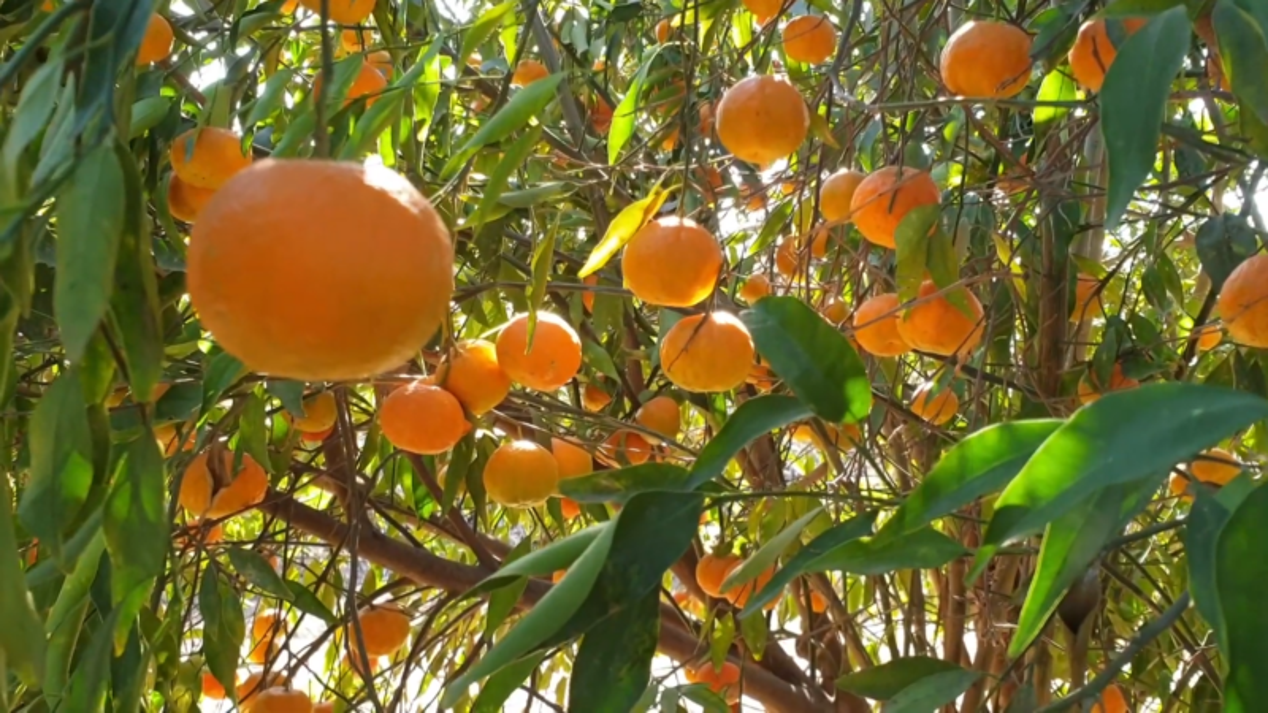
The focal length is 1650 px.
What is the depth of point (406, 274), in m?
0.469
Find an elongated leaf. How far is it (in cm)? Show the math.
Location: (810, 358)
Edges: (758, 301), (866, 417)
Apparent size = √((866 - 758)² + (417 - 301)²) = 158 px
Actual size ≈ 5.5 cm
Depth = focal length · actual size / apparent size = 1650 · 5.5 / 158 = 57.4 cm
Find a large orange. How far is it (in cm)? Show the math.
Location: (320, 268)
Edges: (187, 255), (450, 278)
Apparent size = √((450 - 187)² + (278 - 255)²) = 264 px
Actual size ≈ 7.4 cm
Depth = focal length · actual size / apparent size = 1650 · 7.4 / 264 = 46.2 cm
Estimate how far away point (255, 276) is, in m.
0.460
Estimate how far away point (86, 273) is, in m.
0.433
